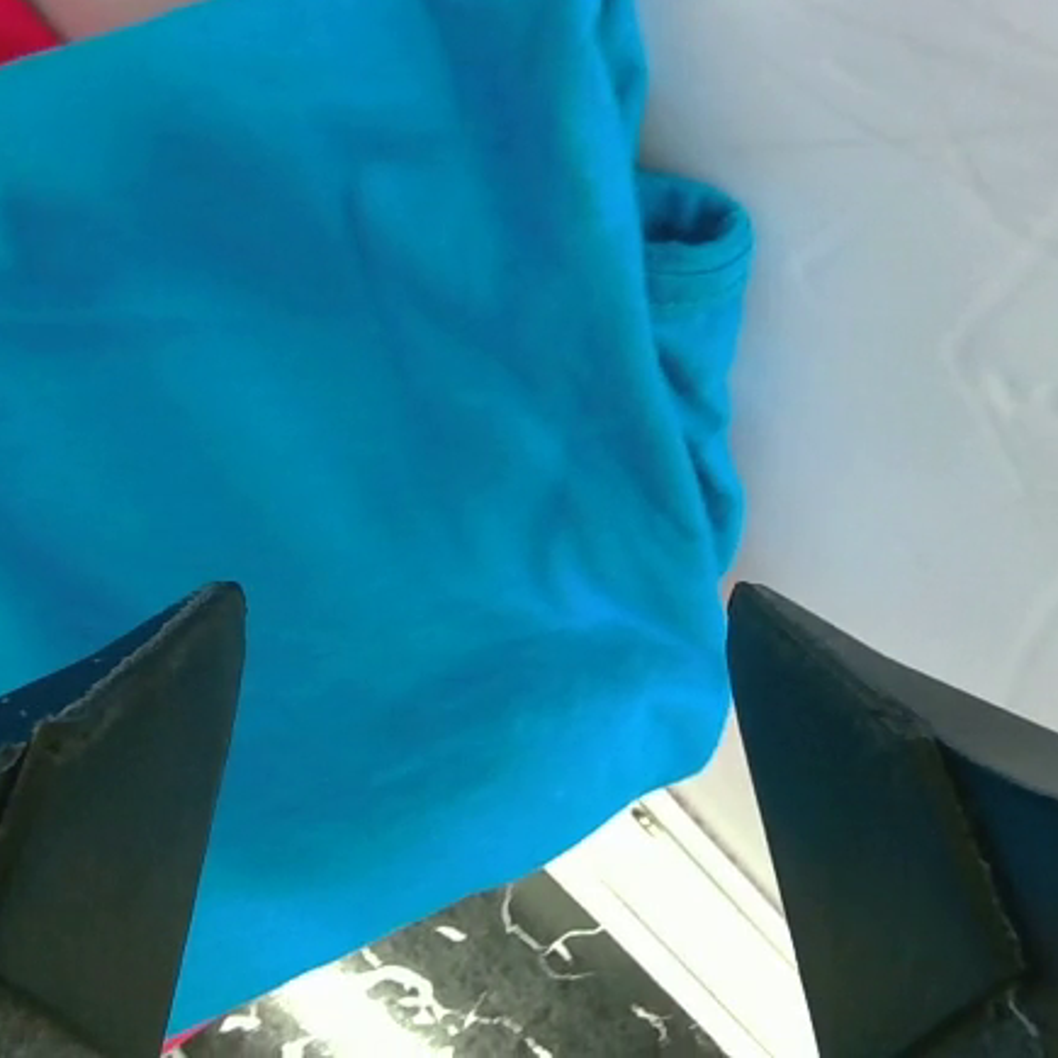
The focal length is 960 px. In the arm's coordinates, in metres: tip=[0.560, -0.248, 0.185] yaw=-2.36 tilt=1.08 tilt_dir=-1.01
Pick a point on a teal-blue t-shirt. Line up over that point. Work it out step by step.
Teal-blue t-shirt: pixel (193, 329)
Where the gripper would land: (373, 620)
Error right in the image ≈ -0.042 m
Error up in the image ≈ 0.060 m
Image right, in the arm's axes = (cos(yaw), sin(yaw)) = (cos(-2.36), sin(-2.36)) = (-0.710, -0.704)
Image up, in the arm's axes = (-sin(yaw), cos(yaw)) = (0.704, -0.710)
Move = error right · image right + error up · image up = -0.042 · (-0.710, -0.704) + 0.060 · (0.704, -0.710) = (0.072, -0.013) m
Goal = tip + move = (0.560, -0.248) + (0.072, -0.013) = (0.632, -0.261) m
Length of the move = √(0.072² + (-0.013)²) = 0.073 m
Lined up before the move (within 0.02 m)? 0.073 ≥ 0.02, so no
